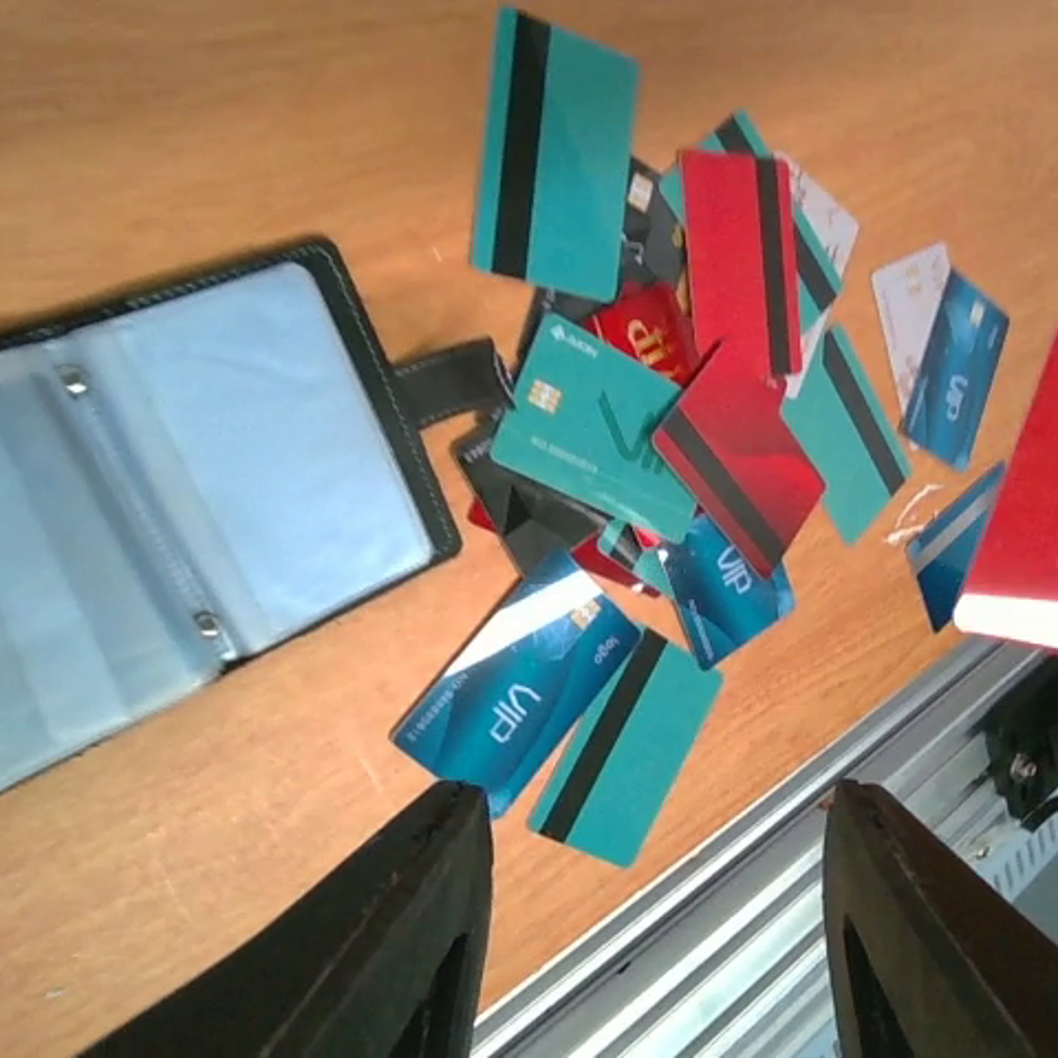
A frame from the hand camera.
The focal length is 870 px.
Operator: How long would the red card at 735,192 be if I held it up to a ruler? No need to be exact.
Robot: ~82 mm
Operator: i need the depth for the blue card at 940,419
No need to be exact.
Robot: ~415 mm
